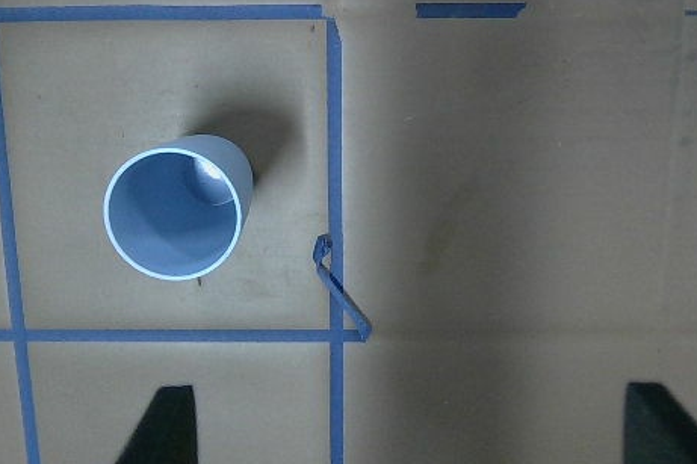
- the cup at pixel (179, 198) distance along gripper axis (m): 0.324
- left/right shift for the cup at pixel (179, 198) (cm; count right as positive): -13.8
